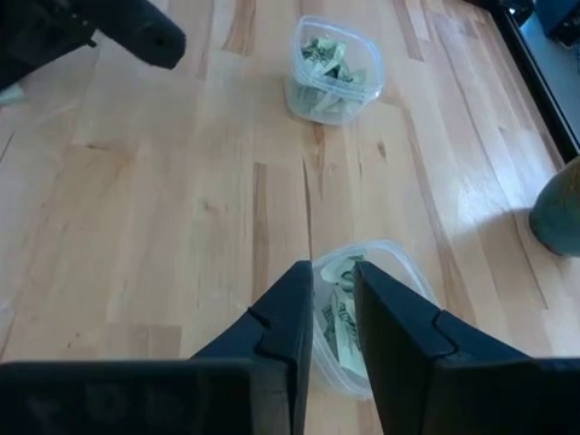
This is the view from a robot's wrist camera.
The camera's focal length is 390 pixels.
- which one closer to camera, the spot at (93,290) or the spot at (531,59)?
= spot at (93,290)
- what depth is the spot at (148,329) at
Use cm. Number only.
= 23.1
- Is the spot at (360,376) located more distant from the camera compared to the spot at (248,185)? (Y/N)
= N
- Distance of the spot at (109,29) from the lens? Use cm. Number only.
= 22.7
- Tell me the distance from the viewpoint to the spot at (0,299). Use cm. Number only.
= 21.5
